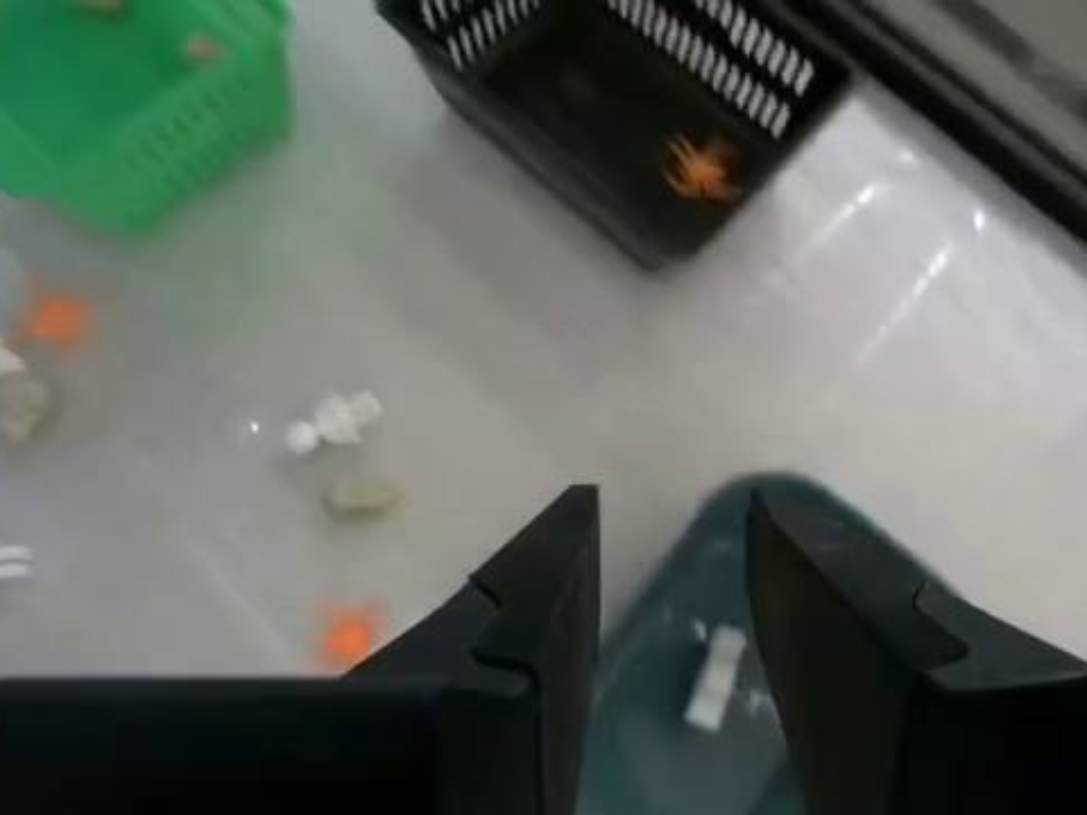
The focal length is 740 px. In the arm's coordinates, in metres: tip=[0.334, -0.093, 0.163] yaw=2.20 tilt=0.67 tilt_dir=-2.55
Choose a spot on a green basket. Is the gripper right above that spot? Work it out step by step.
Green basket: at (41, 103)
Spot straight below the gripper: (633, 597)
Error right in the picture ≈ -0.248 m
Error up in the picture ≈ 0.198 m
Picture right, in the arm's axes = (cos(yaw), sin(yaw)) = (cos(2.20), sin(2.20)) = (-0.589, 0.808)
Picture up, in the arm's axes = (-sin(yaw), cos(yaw)) = (-0.808, -0.589)
Move = error right × picture right + error up × picture up = -0.248 × (-0.589, 0.808) + 0.198 × (-0.808, -0.589) = (-0.014, -0.317) m
Goal = tip + move = (0.334, -0.093) + (-0.014, -0.317) = (0.320, -0.410) m
Distance to move = √((-0.014)² + (-0.317)²) = 0.317 m
Lined up (within 0.02 m)? 0.317 ≥ 0.02, so no
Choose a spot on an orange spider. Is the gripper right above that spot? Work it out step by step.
Orange spider: at (700, 182)
Spot straight below the gripper: (633, 597)
Error right in the picture ≈ 0.029 m
Error up in the picture ≈ 0.173 m
Picture right, in the arm's axes = (cos(yaw), sin(yaw)) = (cos(2.20), sin(2.20)) = (-0.589, 0.808)
Picture up, in the arm's axes = (-sin(yaw), cos(yaw)) = (-0.808, -0.589)
Move = error right × picture right + error up × picture up = 0.029 × (-0.589, 0.808) + 0.173 × (-0.808, -0.589) = (-0.157, -0.078) m
Goal = tip + move = (0.334, -0.093) + (-0.157, -0.078) = (0.177, -0.171) m
Distance to move = √((-0.157)² + (-0.078)²) = 0.175 m
Lined up (within 0.02 m)? 0.175 ≥ 0.02, so no
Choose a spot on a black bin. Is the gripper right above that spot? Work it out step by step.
Black bin: at (655, 100)
Spot straight below the gripper: (633, 597)
Error right in the picture ≈ 0.011 m
Error up in the picture ≈ 0.217 m
Picture right, in the arm's axes = (cos(yaw), sin(yaw)) = (cos(2.20), sin(2.20)) = (-0.589, 0.808)
Picture up, in the arm's axes = (-sin(yaw), cos(yaw)) = (-0.808, -0.589)
Move = error right × picture right + error up × picture up = 0.011 × (-0.589, 0.808) + 0.217 × (-0.808, -0.589) = (-0.182, -0.119) m
Goal = tip + move = (0.334, -0.093) + (-0.182, -0.119) = (0.152, -0.212) m
Distance to move = √((-0.182)² + (-0.119)²) = 0.217 m
Lined up (within 0.02 m)? 0.217 ≥ 0.02, so no
